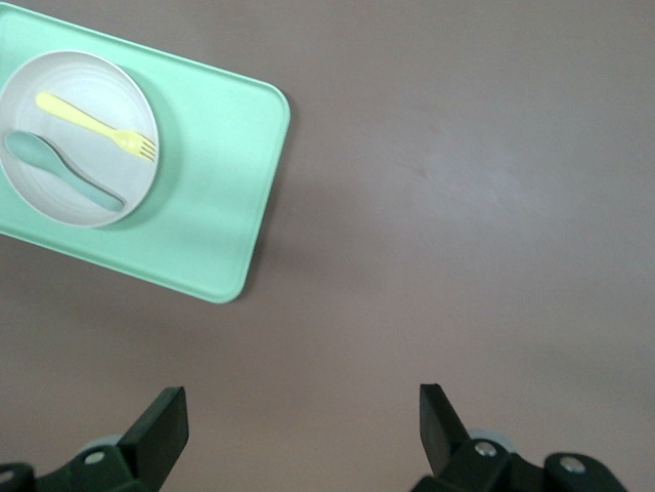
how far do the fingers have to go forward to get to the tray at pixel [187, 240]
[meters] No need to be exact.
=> 0.33 meters
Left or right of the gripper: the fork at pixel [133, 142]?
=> left
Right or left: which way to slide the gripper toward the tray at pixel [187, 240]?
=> left
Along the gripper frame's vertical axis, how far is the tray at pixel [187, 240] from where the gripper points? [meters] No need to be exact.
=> up: 0.03 meters
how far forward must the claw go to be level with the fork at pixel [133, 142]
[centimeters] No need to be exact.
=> 32 centimeters
